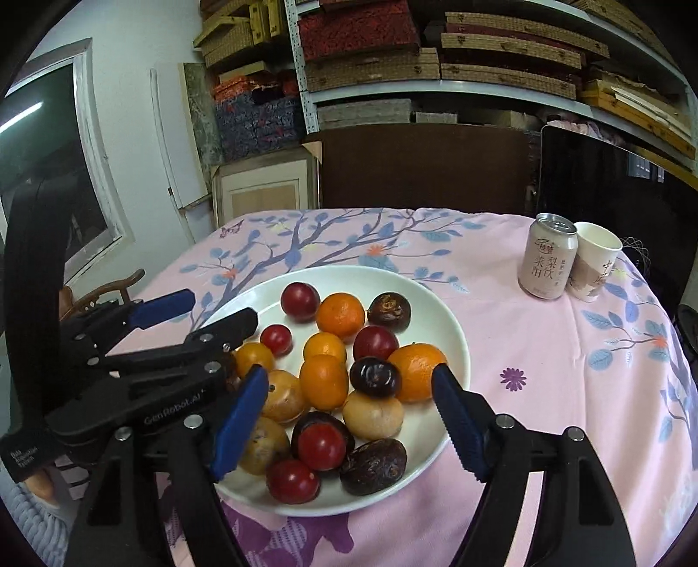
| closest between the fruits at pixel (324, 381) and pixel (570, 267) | the fruits at pixel (324, 381) |
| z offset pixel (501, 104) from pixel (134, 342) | 43.3 cm |
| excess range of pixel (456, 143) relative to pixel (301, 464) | 66.9 cm |
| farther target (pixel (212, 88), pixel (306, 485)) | pixel (212, 88) |
